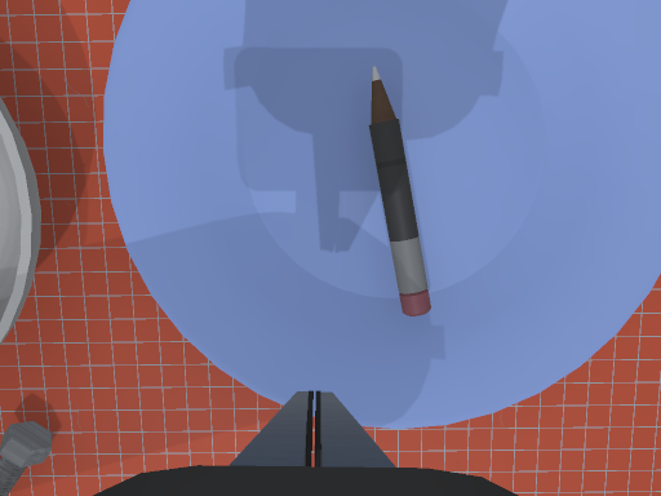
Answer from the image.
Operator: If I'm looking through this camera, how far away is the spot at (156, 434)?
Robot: approx. 199 mm
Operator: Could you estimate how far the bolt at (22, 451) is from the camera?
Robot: approx. 183 mm
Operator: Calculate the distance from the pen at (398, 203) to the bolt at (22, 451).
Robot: approx. 161 mm
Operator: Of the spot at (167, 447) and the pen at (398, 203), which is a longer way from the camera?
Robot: the spot at (167, 447)
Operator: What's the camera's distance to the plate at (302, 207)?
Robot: approx. 182 mm
